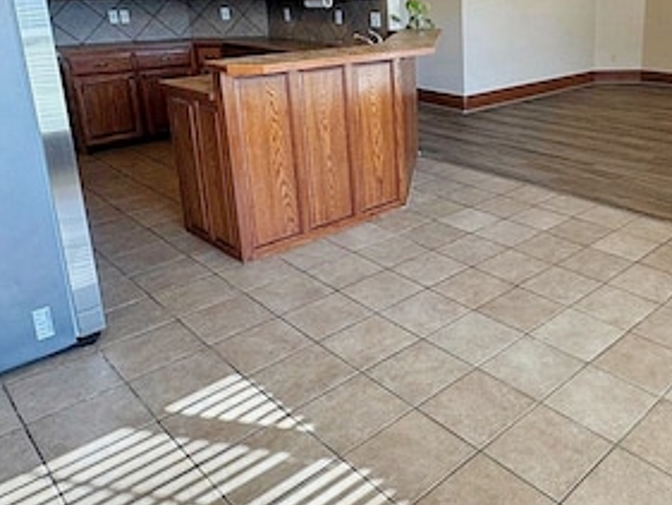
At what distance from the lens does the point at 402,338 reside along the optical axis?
265 centimetres

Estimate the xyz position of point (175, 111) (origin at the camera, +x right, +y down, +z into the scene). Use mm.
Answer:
(-836, -809, 3673)

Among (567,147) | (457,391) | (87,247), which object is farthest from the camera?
(567,147)

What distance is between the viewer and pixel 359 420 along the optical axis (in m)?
2.24

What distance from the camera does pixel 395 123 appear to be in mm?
3841

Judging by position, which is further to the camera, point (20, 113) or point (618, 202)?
point (618, 202)

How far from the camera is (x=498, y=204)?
12.9 feet

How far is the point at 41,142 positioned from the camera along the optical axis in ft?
8.37

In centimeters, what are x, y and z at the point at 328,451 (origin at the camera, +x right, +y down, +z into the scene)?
(1, 61, 214)

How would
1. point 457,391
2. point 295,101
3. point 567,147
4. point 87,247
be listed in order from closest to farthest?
point 457,391
point 87,247
point 295,101
point 567,147

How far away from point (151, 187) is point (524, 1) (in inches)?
177

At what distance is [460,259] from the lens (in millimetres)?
3260

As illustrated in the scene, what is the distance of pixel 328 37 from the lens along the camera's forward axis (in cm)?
611

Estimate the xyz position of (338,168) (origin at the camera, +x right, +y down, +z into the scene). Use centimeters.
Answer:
(4, -51, 371)

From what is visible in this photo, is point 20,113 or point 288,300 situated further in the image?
point 288,300

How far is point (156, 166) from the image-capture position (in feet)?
17.9

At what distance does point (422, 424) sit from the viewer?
7.12 feet

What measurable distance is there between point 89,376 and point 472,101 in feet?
16.2

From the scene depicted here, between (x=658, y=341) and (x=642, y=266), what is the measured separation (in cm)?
68

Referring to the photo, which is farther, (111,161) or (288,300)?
(111,161)

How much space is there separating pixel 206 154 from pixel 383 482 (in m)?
2.14

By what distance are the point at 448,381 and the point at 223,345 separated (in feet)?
3.16

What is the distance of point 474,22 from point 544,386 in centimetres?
501
